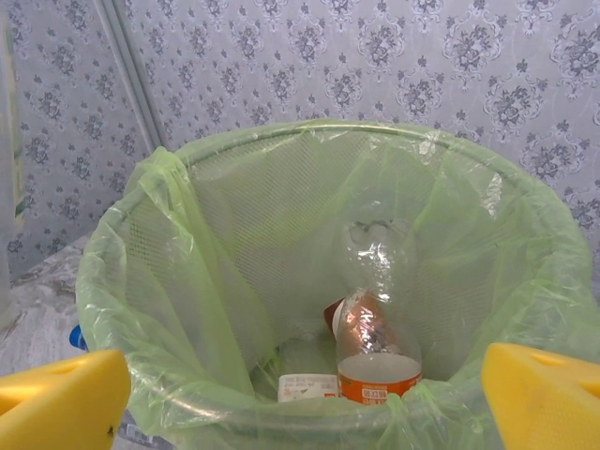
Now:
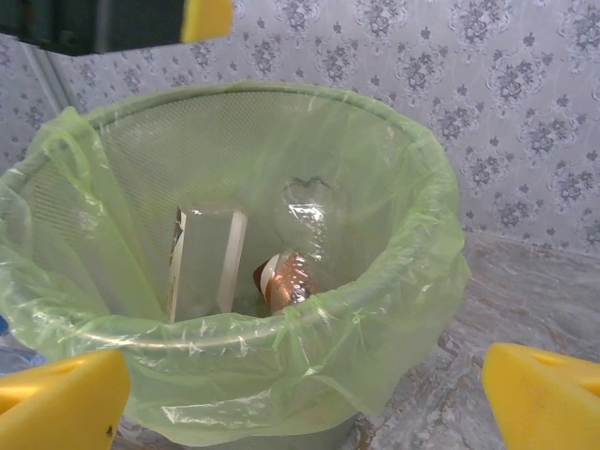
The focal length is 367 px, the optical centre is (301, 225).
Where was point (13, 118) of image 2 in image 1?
[110, 145]
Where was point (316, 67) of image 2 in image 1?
[397, 101]
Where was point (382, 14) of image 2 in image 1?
[473, 47]
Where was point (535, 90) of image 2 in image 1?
out of view
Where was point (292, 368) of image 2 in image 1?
out of view
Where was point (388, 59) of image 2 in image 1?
[476, 93]
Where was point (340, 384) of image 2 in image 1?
out of view
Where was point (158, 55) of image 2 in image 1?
[241, 89]
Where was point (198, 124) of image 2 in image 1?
[282, 162]
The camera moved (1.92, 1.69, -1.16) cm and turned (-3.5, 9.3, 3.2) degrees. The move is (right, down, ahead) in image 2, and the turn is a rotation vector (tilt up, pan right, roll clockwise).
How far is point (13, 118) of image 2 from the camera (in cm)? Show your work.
Match in image 1: (110, 145)
Lens distortion: small
With the camera's turn undone = (110, 145) rotated by (3.5, -9.3, -3.2) degrees = (17, 125)
Shift in y = 125 - 118 = 7 px, too small to triangulate
Estimated depth ≈ 70.9 cm
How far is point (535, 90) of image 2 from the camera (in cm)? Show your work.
Match in image 1: out of view, so can't triangulate
Estimated depth ≈ 44.5 cm
